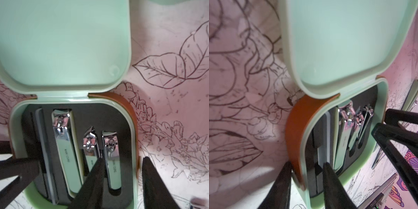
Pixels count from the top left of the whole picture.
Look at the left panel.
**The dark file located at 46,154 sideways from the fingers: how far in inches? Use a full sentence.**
Measured sideways from the fingers, the position of the dark file located at 46,154 is 3 inches to the left.

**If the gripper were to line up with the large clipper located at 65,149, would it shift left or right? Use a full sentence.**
Measured against the claw, the large clipper located at 65,149 lies left.

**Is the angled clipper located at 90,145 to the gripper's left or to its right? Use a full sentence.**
Horizontally, the angled clipper located at 90,145 is offset from the gripper to the left.

